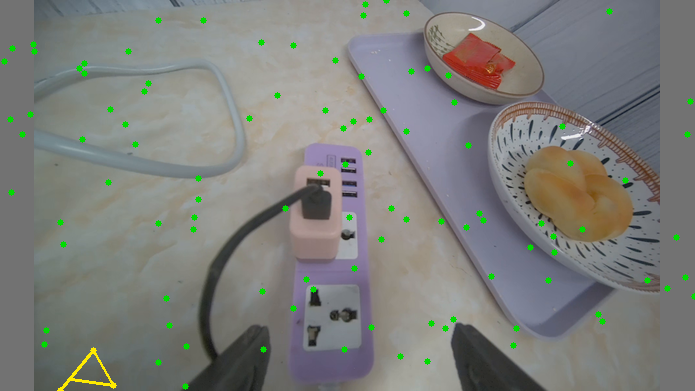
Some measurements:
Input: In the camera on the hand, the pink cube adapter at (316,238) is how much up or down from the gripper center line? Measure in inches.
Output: 0.6 inches up.
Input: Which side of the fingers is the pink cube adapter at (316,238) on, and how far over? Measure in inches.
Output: 0.7 inches to the left.
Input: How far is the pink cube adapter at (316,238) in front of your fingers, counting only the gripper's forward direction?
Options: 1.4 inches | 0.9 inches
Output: 1.4 inches
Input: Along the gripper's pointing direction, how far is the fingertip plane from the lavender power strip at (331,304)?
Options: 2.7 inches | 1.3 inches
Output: 1.3 inches
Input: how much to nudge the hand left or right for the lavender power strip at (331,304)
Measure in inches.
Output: 0.5 inches to the left.
